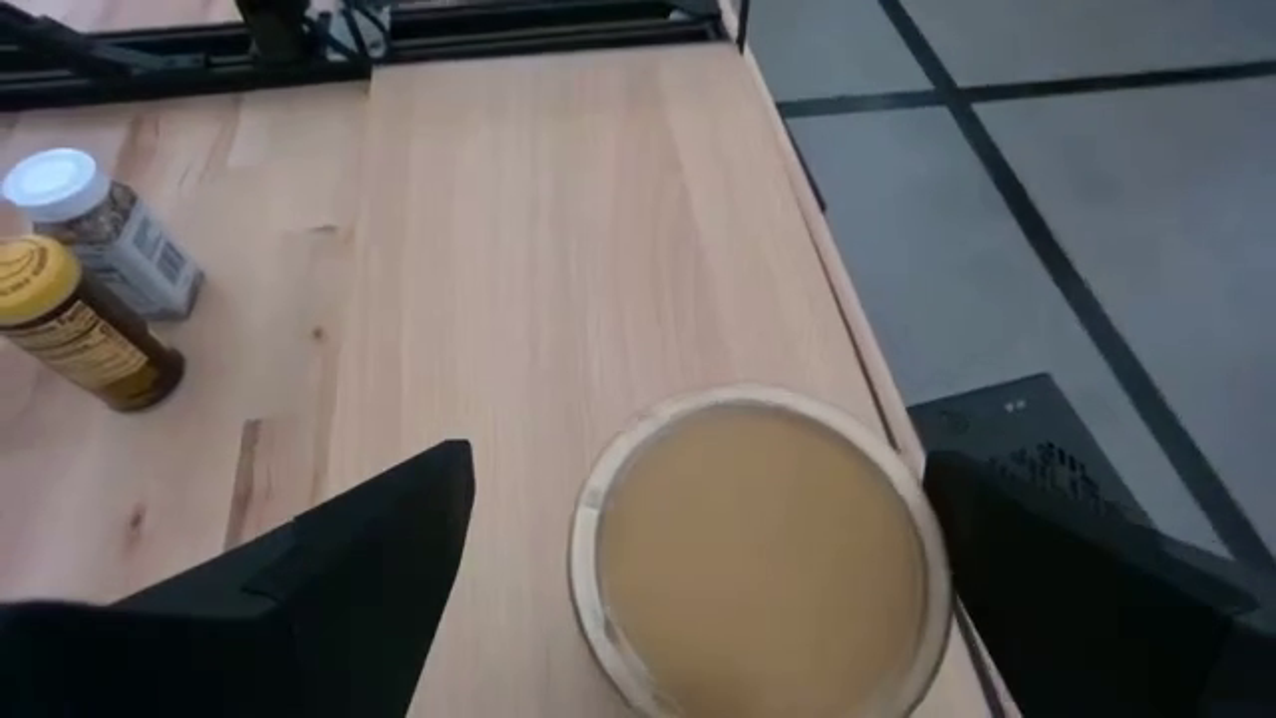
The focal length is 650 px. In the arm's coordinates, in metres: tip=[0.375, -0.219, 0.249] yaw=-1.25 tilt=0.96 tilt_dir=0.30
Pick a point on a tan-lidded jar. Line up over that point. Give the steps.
Tan-lidded jar: pixel (758, 549)
Going straight down, the gripper lands at: (703, 472)
Error right in the picture ≈ 0.008 m
Error up in the picture ≈ -0.013 m
Picture right, in the arm's axes = (cos(yaw), sin(yaw)) = (cos(-1.25), sin(-1.25)) = (0.315, -0.949)
Picture up, in the arm's axes = (-sin(yaw), cos(yaw)) = (0.949, 0.315)
Move = error right · picture right + error up · picture up = 0.008 · (0.315, -0.949) + (-0.013) · (0.949, 0.315) = (-0.010, -0.012) m
New position = tip + move = (0.375, -0.219) + (-0.010, -0.012) = (0.365, -0.231) m
Distance to move = √((-0.010)² + (-0.012)²) = 0.016 m
Already lined up (within 0.02 m)? 0.016 < 0.02, so yes
